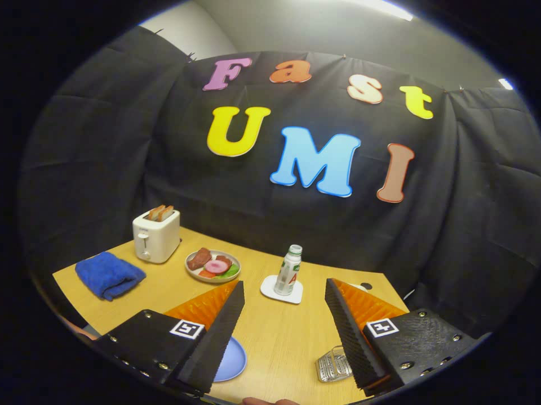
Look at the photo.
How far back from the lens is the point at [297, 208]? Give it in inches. 31 inches
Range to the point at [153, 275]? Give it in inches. 18 inches
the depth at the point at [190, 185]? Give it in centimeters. 90 centimeters
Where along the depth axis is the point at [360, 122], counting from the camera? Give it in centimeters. 66 centimeters
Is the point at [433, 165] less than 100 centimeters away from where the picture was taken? Yes
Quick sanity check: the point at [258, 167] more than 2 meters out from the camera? No
